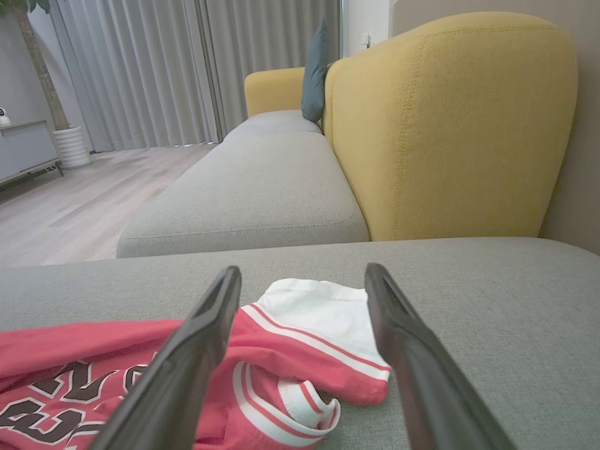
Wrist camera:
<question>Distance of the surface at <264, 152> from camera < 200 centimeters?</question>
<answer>yes</answer>
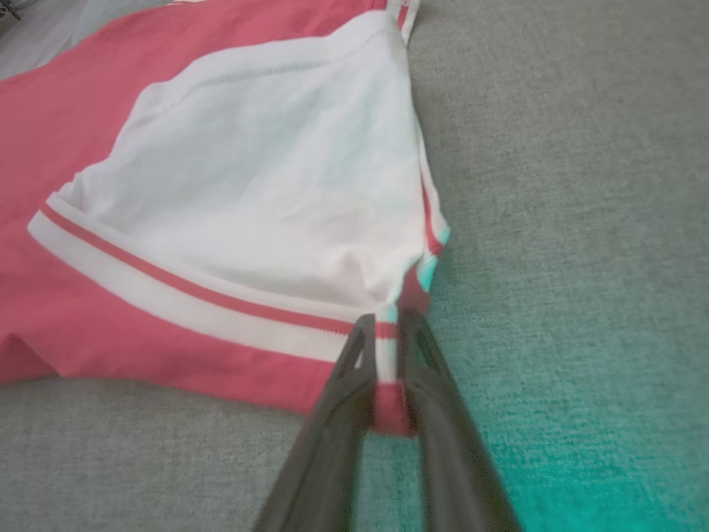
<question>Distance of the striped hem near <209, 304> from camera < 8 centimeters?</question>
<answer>no</answer>
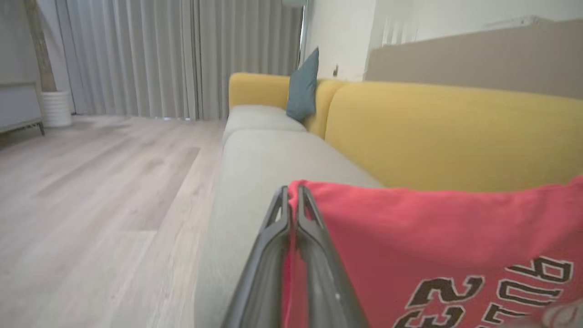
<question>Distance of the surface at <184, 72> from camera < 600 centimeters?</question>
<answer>yes</answer>
